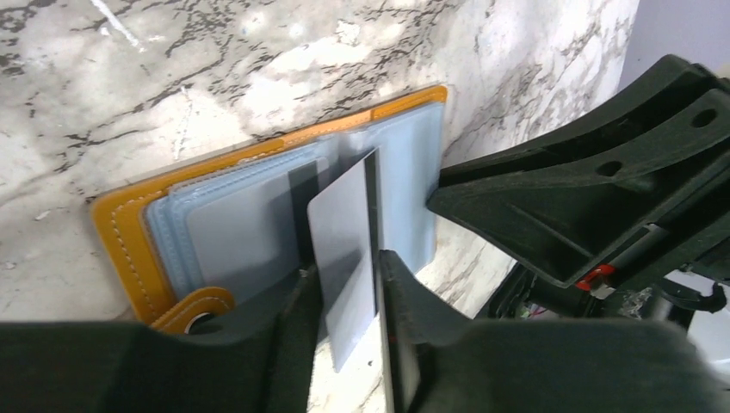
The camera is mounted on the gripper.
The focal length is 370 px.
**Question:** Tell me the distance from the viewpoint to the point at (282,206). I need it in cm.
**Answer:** 13.1

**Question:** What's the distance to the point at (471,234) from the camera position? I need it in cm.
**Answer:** 28.5

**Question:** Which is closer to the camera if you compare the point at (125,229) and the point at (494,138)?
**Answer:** point at (125,229)

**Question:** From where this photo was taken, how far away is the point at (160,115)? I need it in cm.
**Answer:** 9.9

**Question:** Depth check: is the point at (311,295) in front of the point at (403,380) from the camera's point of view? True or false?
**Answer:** false

